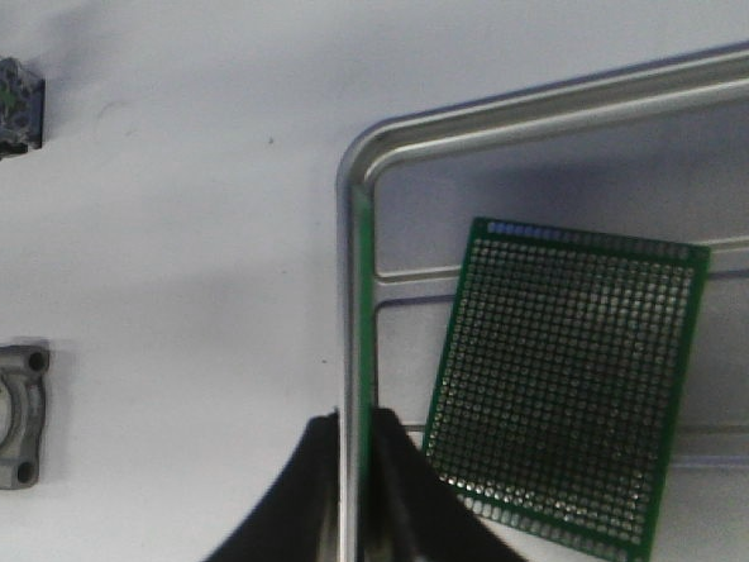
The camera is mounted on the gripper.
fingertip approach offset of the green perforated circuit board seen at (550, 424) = 0.045 meters
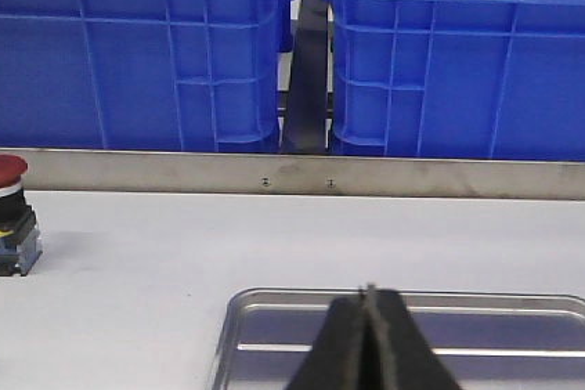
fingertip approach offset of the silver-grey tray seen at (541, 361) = 0.240 meters
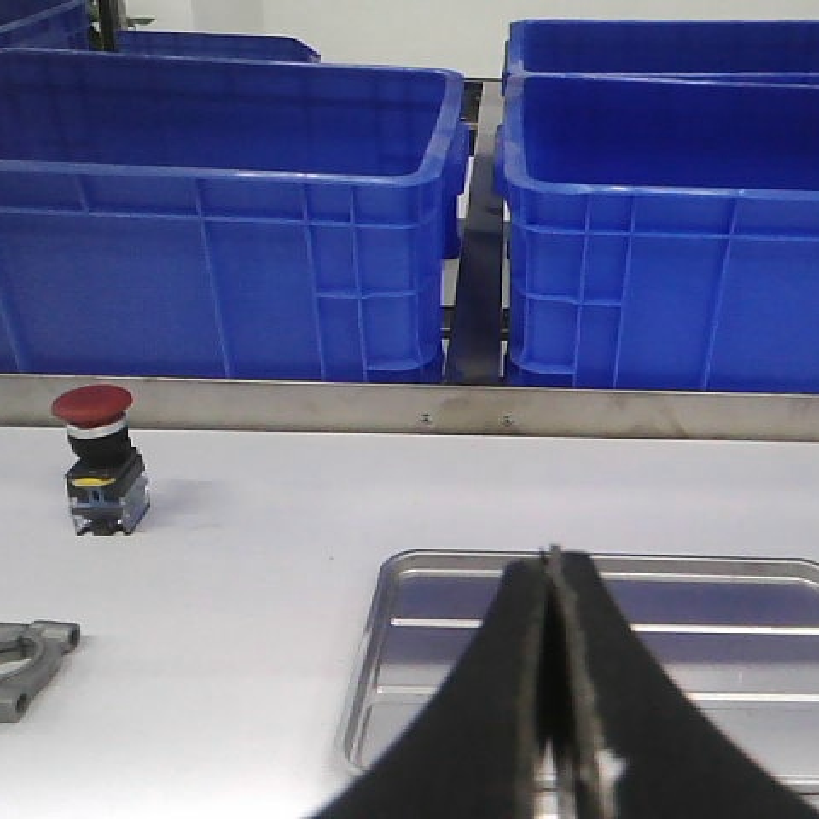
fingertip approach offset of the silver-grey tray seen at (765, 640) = 0.240 meters
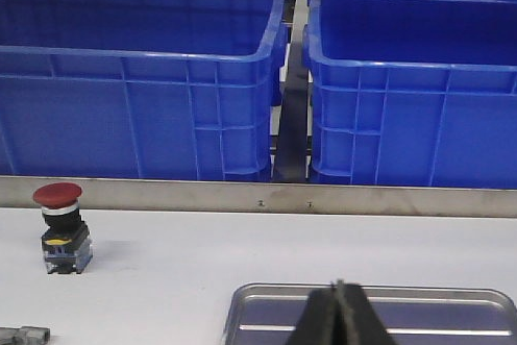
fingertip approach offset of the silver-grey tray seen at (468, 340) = 0.238 meters
